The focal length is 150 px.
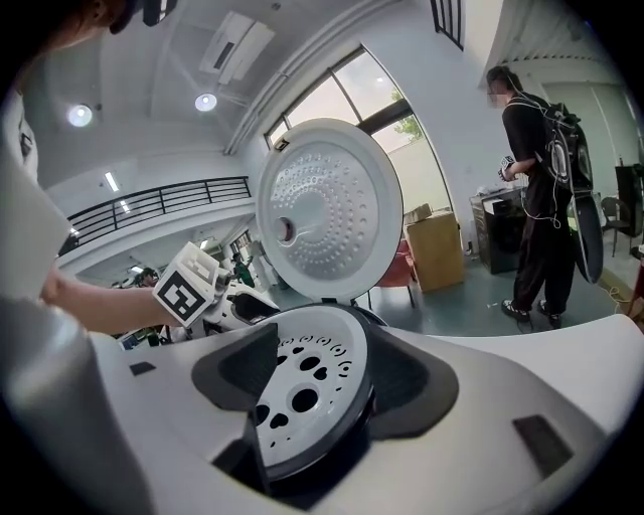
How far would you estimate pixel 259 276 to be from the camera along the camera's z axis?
497.9 centimetres

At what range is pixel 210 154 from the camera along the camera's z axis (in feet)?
11.913

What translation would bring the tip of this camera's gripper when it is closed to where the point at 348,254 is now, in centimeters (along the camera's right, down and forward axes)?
(4.1, -4.9, 9.1)

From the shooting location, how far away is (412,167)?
2.242m

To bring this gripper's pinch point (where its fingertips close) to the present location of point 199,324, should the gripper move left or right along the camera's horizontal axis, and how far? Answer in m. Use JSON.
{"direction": "left", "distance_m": 0.160}

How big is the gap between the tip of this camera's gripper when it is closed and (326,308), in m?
0.088

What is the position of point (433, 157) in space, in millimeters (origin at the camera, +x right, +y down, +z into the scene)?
(1845, -1575, 1962)

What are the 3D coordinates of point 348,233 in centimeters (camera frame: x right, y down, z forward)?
(3.3, -2.3, 19.1)

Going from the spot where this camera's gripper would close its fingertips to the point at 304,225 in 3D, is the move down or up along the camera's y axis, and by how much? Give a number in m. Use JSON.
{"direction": "up", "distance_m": 0.094}

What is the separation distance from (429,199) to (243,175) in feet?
17.045

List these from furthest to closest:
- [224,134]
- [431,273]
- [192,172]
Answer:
1. [224,134]
2. [192,172]
3. [431,273]

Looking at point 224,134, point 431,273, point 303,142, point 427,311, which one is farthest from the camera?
point 224,134

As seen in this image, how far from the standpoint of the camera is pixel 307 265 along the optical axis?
0.252 meters

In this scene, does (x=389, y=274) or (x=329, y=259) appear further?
(x=389, y=274)

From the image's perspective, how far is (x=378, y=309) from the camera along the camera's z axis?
1636 millimetres

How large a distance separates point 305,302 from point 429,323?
6.426 feet

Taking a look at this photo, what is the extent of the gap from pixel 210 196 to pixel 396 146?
4658 mm

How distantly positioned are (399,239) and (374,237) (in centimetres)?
3.0

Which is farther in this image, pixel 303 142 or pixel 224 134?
pixel 224 134

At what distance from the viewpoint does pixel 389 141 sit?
2.289 meters

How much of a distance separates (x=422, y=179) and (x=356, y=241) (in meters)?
2.911

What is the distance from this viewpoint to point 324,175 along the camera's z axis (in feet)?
0.619

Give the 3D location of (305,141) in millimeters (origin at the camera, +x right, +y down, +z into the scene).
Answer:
(-24, -153, 183)

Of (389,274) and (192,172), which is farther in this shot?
(192,172)

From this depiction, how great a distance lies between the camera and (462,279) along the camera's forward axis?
134.0 centimetres

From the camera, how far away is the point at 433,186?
2142mm
